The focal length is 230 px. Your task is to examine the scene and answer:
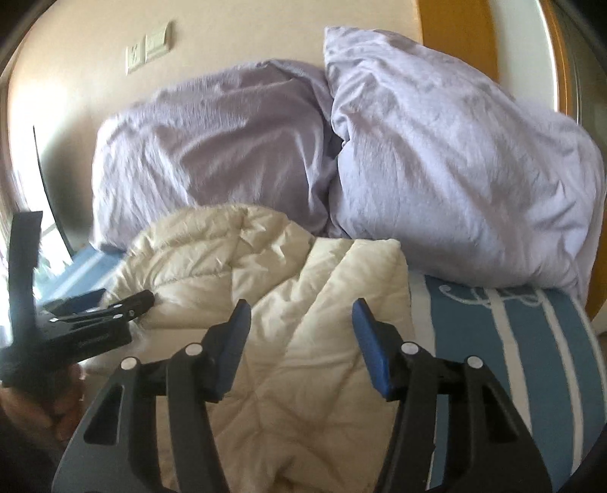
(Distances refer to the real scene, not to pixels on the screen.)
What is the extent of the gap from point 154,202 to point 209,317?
281 mm

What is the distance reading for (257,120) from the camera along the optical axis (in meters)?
0.299

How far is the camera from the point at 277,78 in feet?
0.951

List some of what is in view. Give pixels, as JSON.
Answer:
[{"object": "jacket", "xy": [304, 303]}]

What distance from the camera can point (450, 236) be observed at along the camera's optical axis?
23.8cm

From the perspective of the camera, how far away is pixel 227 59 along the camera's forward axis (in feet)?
1.082

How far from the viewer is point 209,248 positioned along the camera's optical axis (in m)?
0.178

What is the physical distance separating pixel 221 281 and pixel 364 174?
205mm

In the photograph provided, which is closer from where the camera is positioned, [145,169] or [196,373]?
[196,373]

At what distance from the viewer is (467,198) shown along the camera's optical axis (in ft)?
0.701

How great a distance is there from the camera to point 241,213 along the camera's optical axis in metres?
0.205

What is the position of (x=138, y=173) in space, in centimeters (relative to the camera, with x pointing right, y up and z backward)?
(-28.9, 12.6, -31.4)

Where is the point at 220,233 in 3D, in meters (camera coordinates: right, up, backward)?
(-0.072, 0.011, -0.191)

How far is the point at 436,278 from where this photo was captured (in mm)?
305

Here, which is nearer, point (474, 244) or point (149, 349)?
point (149, 349)

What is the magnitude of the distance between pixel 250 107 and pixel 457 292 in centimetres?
40.1

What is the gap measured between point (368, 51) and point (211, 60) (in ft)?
1.043

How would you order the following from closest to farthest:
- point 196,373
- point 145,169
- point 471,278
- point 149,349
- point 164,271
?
point 196,373, point 149,349, point 164,271, point 471,278, point 145,169
